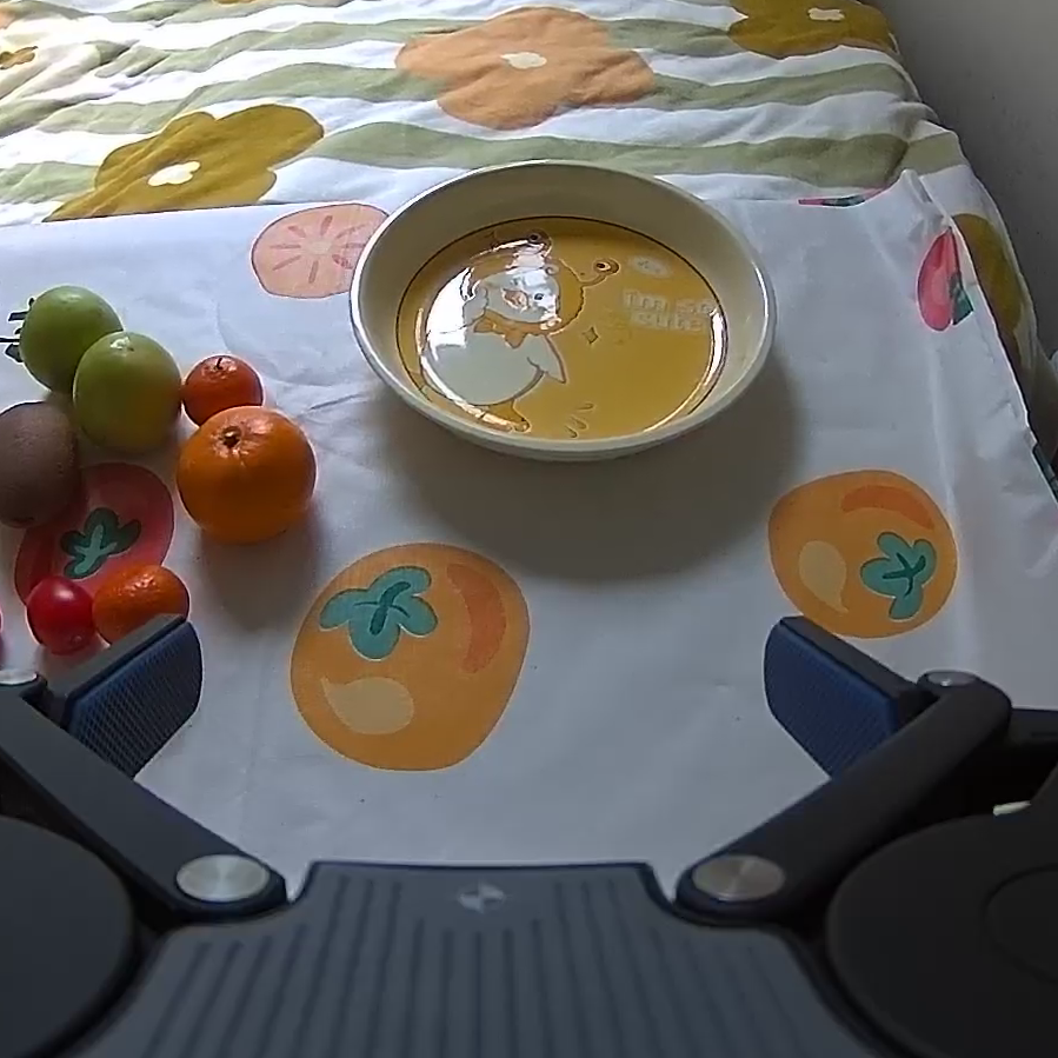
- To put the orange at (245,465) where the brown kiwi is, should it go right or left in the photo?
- Left.
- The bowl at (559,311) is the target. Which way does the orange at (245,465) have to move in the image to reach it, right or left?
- Right.
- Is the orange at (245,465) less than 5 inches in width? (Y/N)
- Y.
